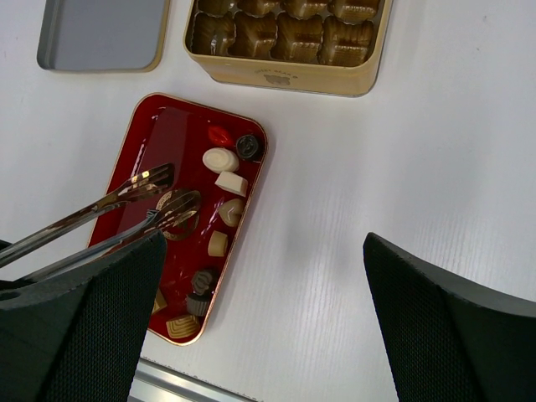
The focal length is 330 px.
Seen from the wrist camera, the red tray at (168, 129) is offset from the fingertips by 11.3 cm to the left.
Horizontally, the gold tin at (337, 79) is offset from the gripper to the right.
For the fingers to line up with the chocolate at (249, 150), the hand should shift 1.7 cm to the left.
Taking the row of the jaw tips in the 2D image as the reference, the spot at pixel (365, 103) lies above it.
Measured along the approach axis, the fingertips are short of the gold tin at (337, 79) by 18.3 cm.
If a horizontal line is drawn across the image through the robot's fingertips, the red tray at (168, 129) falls above it.
